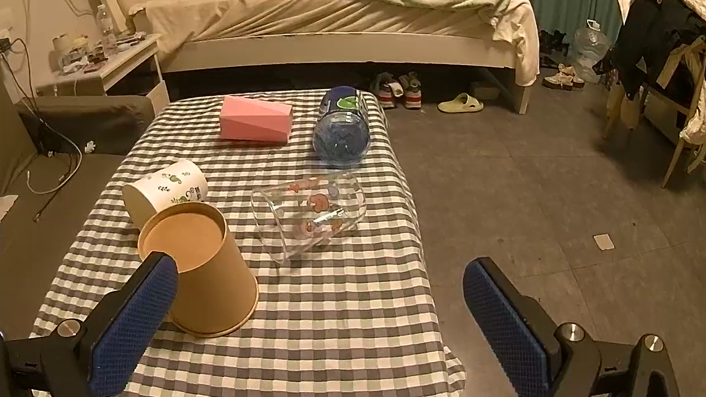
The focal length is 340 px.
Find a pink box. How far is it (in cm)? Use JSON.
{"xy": [246, 118], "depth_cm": 45.7}
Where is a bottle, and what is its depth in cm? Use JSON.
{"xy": [342, 126], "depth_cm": 41.4}
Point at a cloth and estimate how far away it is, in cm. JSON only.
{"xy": [336, 390], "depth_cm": 21.2}
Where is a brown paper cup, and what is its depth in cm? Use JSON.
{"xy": [215, 299], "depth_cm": 23.4}
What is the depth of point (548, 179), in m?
1.156
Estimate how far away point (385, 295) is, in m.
0.280
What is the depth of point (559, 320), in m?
0.675
